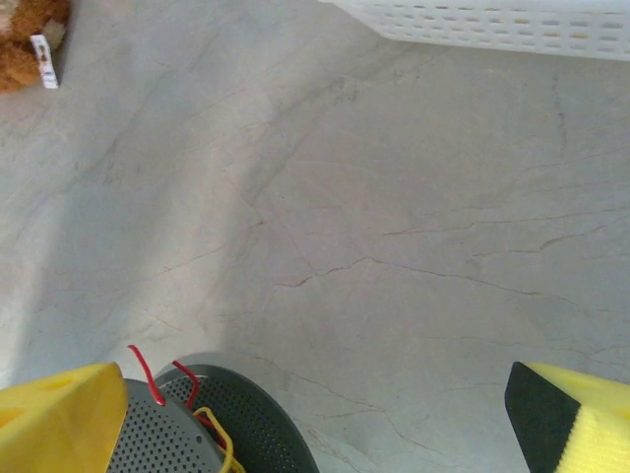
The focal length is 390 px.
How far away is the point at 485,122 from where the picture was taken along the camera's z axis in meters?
0.21

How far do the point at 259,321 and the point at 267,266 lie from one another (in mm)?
38

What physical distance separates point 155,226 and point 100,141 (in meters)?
0.13

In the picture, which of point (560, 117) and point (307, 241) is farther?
point (307, 241)

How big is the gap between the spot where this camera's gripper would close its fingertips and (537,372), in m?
0.05

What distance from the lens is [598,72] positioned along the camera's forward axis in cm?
18.7

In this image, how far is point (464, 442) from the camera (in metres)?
0.19

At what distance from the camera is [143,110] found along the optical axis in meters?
0.36

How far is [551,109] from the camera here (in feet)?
0.64

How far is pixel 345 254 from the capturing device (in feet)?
0.78

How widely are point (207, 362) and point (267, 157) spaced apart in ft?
0.51

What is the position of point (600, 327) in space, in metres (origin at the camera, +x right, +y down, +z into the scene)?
(0.131, 0.040, 0.172)

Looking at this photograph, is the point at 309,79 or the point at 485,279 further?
the point at 309,79

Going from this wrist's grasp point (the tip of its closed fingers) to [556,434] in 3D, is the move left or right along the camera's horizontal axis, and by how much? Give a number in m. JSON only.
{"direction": "right", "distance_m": 0.047}

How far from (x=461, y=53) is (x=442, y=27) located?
0.131 ft

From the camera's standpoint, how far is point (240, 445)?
0.23 m

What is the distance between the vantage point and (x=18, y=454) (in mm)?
62

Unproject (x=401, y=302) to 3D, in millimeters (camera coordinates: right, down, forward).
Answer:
(51, 36, 217)

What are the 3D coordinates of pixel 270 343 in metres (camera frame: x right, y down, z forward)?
(-0.026, 0.069, 0.255)

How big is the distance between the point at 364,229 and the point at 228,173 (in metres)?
0.12

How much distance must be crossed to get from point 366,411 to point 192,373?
12.8cm

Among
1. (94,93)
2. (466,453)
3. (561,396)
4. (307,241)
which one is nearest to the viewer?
(561,396)

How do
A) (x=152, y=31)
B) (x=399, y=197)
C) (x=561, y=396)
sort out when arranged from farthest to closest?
(x=152, y=31)
(x=399, y=197)
(x=561, y=396)

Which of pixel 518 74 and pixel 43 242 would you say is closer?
pixel 518 74

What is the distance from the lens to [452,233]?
0.21m

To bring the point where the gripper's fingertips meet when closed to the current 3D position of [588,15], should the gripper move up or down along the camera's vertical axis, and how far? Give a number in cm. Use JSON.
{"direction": "up", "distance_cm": 11.4}

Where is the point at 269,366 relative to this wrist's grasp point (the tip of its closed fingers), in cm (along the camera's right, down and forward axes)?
(-2.8, 4.9, 16.0)
